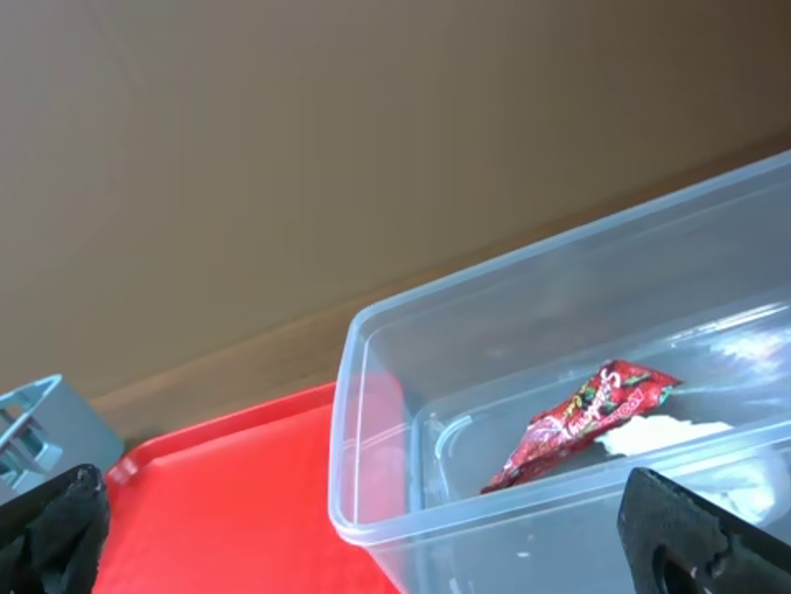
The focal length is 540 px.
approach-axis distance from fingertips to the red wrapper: 0.198 m
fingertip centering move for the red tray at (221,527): left by 0.105 m, down by 0.243 m
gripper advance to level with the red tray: 0.210 m
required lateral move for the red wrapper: right
